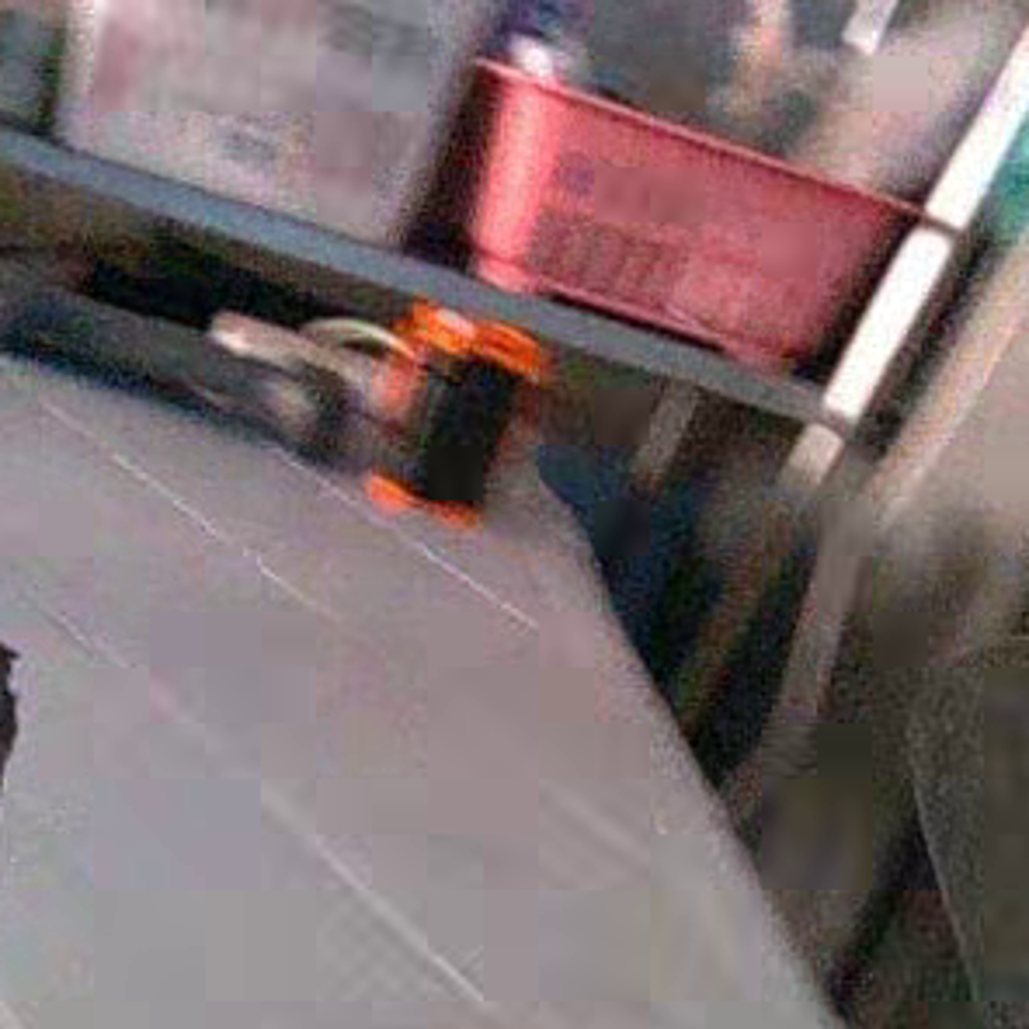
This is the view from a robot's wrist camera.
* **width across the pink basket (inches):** 4.7
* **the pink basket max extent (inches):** 10.3
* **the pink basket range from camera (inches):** 34.2
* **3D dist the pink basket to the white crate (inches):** 10.8
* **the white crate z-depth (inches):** 32.2
